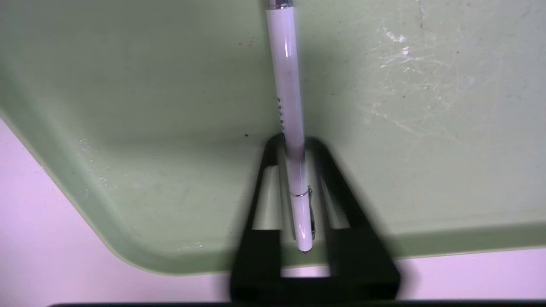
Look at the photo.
Prompt: Is distance camera to the slim white pen at 287,77 smaller than 190 millimetres?
(1) Yes
(2) No
Response: (1) Yes

Prompt: What's the distance from my viewpoint to the point at 361,73?
(1) 109 millimetres
(2) 209 millimetres
Response: (1) 109 millimetres

Prompt: If you measured straight from the point at 435,210 to the slim white pen at 287,77 with a ruler, what would you get?
(1) 116 millimetres
(2) 196 millimetres
Response: (1) 116 millimetres

Prompt: How far is the point at 417,111 from me, looking through this camera?
(1) 119 millimetres
(2) 201 millimetres
Response: (1) 119 millimetres

Prompt: I need the actual distance from the point at 407,34 to the point at 12,220, not the on-screen one.
(1) 369 millimetres
(2) 228 millimetres
Response: (2) 228 millimetres

Prompt: Camera distance of the point at 435,210?
(1) 153 millimetres
(2) 456 millimetres
(3) 787 millimetres
(4) 264 millimetres
Response: (1) 153 millimetres

